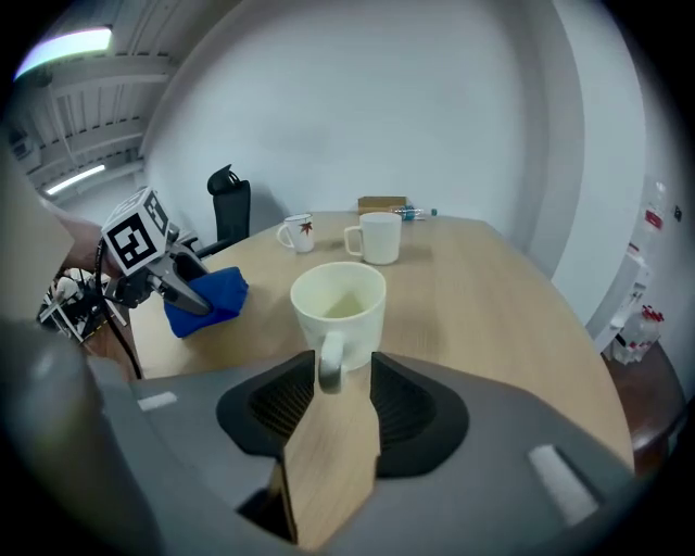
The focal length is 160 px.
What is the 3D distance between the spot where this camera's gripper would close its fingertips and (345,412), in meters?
0.071

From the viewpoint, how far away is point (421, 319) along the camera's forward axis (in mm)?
207

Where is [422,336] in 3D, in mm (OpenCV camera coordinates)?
(93, 76, 185)

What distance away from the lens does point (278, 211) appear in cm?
107.3

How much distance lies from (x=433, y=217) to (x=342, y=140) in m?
0.596

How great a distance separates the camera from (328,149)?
0.752 metres

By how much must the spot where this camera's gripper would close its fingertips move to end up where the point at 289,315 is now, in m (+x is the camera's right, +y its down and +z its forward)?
(-0.080, 0.010, 0.131)

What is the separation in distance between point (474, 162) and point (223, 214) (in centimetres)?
150.3

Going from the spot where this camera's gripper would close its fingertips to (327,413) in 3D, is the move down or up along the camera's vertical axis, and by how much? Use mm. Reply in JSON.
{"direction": "down", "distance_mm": 71}

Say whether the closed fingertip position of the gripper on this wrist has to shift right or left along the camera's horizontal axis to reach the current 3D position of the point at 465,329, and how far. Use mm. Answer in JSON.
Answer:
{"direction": "right", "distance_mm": 161}

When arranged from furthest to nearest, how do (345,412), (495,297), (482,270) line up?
1. (482,270)
2. (495,297)
3. (345,412)

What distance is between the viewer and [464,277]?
0.911 ft

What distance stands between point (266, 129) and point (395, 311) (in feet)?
4.113

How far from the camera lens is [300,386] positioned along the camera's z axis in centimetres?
7.9

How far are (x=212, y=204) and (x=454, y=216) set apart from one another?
1.955 meters

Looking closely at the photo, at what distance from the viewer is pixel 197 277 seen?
0.239 meters

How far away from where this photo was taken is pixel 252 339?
20.0 cm

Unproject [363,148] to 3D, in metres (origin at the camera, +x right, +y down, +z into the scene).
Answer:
(0.080, -0.621, 0.695)

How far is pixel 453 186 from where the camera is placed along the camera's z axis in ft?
2.061

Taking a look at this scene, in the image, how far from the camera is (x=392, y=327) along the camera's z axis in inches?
7.97

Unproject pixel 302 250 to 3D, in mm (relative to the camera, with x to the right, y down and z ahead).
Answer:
(-119, -63, 428)

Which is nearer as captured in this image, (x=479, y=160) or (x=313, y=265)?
(x=313, y=265)

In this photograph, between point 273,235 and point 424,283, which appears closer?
point 424,283

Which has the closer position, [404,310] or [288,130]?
[404,310]

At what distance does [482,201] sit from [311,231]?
2.563ft

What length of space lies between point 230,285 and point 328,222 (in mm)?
554

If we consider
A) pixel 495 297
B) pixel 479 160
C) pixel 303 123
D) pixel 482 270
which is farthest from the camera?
pixel 303 123
